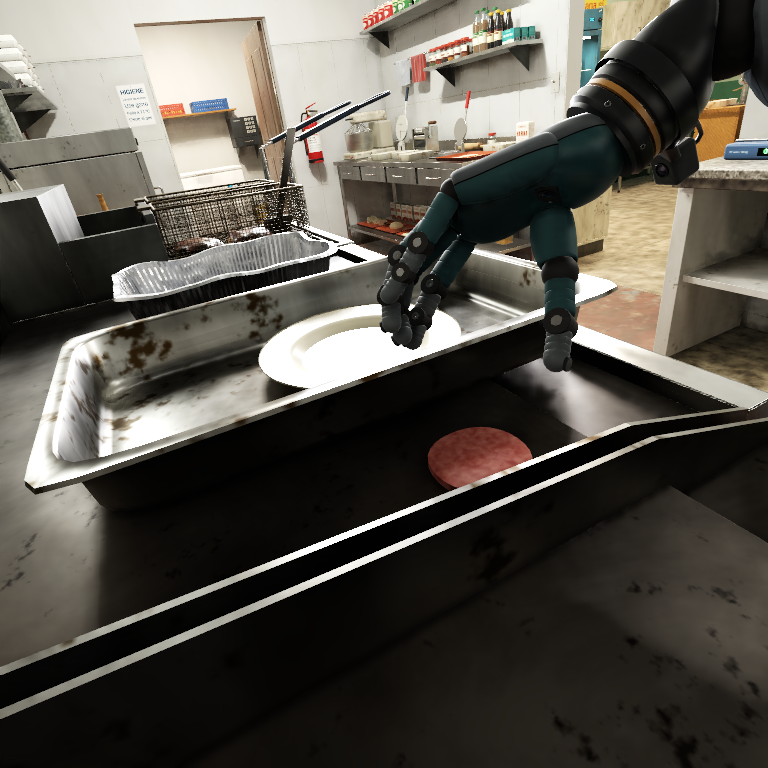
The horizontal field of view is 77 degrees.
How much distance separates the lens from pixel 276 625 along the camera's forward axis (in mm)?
207

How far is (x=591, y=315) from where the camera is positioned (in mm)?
2880

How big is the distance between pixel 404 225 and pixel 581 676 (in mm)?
4859

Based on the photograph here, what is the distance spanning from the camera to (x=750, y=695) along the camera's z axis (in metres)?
0.208

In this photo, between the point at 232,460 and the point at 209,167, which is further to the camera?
the point at 209,167

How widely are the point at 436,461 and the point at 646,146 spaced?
0.236m

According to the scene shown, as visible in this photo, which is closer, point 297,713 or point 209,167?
point 297,713

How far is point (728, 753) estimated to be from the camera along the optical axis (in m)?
0.191

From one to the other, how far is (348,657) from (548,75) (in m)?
3.696

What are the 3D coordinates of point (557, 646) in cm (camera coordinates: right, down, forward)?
(8.6, 13.0, 23.7)

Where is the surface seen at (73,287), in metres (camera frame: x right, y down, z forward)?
(-0.583, -0.181, 0.899)

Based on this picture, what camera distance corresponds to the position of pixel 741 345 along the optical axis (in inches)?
91.99

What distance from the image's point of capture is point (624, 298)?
304.5 cm

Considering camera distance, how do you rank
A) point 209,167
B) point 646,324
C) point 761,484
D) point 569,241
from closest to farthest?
point 569,241 → point 761,484 → point 646,324 → point 209,167

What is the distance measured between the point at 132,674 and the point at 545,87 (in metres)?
3.760

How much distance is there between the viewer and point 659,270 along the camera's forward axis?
3409mm

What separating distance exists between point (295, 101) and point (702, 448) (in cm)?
511.5

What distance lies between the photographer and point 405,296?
1.102ft

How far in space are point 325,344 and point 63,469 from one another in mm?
321

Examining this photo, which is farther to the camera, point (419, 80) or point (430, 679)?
point (419, 80)

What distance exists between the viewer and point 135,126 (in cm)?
404.8

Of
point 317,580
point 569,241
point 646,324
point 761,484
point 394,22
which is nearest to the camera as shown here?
point 317,580

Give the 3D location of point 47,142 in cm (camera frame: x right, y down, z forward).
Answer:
(-157.7, -113.2, 224.3)
